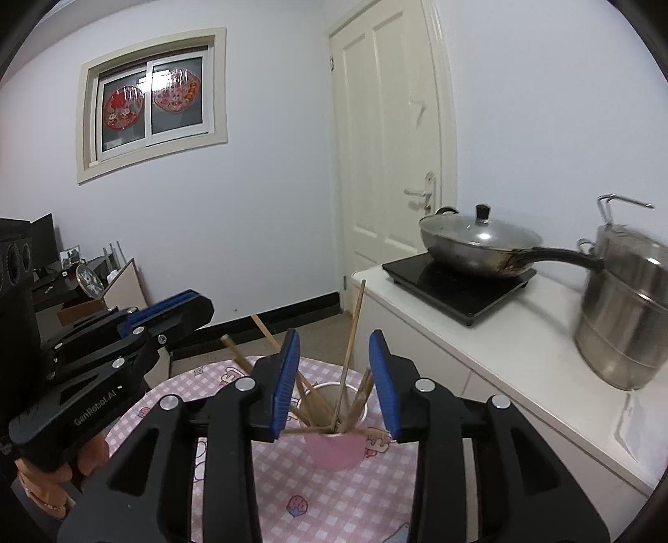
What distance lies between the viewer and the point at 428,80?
2.477 feet

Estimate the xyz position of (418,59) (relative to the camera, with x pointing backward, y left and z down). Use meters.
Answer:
(-0.748, -0.348, -0.871)

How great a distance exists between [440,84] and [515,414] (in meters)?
1.049

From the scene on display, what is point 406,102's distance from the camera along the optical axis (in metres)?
0.904

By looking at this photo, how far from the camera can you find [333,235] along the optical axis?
1818mm

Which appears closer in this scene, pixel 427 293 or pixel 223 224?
pixel 427 293

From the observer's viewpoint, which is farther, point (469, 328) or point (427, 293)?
point (427, 293)

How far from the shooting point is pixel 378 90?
1.032 meters

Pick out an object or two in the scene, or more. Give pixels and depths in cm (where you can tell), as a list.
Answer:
- pink checked cloth [334,501]
- lidded wok [479,247]: 43.1 cm
- pink cup [334,452]: 24.3 cm
- white counter [521,346]: 35.8 cm
- black induction hob [459,284]: 51.2 cm
- steel steamer pot [622,317]

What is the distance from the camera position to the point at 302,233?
1715mm

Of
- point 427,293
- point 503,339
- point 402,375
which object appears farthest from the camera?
point 427,293

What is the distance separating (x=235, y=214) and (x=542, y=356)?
158.9 cm

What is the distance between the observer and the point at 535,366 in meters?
0.308

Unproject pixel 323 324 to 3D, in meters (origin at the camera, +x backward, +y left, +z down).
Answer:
(-1.819, 0.071, 0.369)

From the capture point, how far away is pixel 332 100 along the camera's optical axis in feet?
4.603

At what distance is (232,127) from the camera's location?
1289mm

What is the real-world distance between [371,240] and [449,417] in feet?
4.655

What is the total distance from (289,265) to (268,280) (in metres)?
0.180
